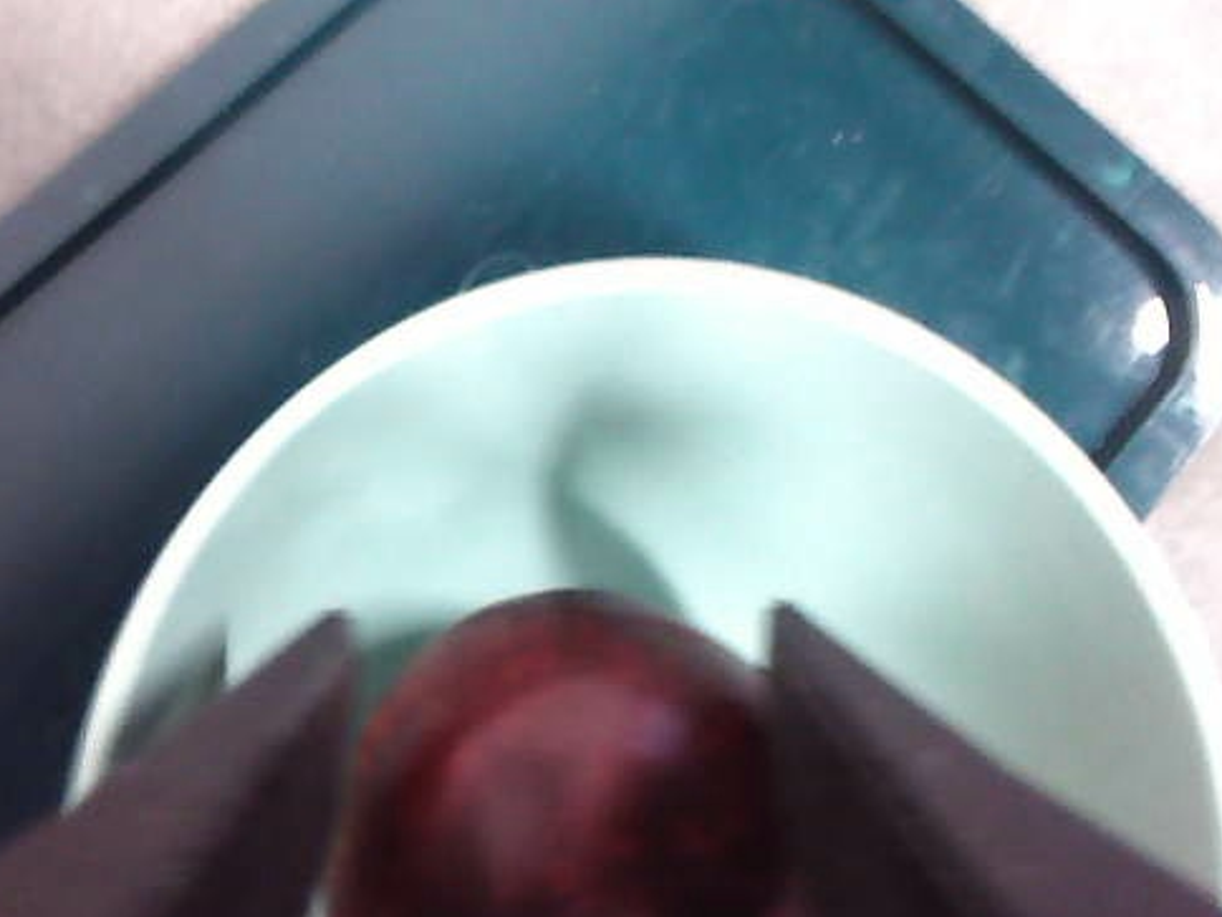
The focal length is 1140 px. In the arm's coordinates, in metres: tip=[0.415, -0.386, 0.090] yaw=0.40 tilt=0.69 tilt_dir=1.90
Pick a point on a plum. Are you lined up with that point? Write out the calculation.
Plum: at (569, 791)
Spot straight below the gripper: (571, 638)
Gap right in the picture ≈ -0.002 m
Gap up in the picture ≈ -0.014 m
Picture right, in the arm's axes = (cos(yaw), sin(yaw)) = (cos(0.40), sin(0.40)) = (0.921, 0.389)
Picture up, in the arm's axes = (-sin(yaw), cos(yaw)) = (-0.389, 0.921)
Move = gap right × picture right + gap up × picture up = -0.002 × (0.921, 0.389) + (-0.014) × (-0.389, 0.921) = (0.004, -0.014) m
Goal = tip + move = (0.415, -0.386) + (0.004, -0.014) = (0.419, -0.400) m
Distance to move = √(0.004² + (-0.014)²) = 0.015 m
Lined up (within 0.02 m)? 0.015 < 0.02, so yes
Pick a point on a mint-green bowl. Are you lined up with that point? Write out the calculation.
Mint-green bowl: at (872, 466)
Spot straight below the gripper: (571, 638)
Gap right in the picture ≈ 0.038 m
Gap up in the picture ≈ 0.022 m
Picture right, in the arm's axes = (cos(yaw), sin(yaw)) = (cos(0.40), sin(0.40)) = (0.921, 0.389)
Picture up, in the arm's axes = (-sin(yaw), cos(yaw)) = (-0.389, 0.921)
Move = gap right × picture right + gap up × picture up = 0.038 × (0.921, 0.389) + 0.022 × (-0.389, 0.921) = (0.026, 0.035) m
Goal = tip + move = (0.415, -0.386) + (0.026, 0.035) = (0.441, -0.351) m
Distance to move = √(0.026² + 0.035²) = 0.044 m
Lined up (within 0.02 m)? 0.044 ≥ 0.02, so no
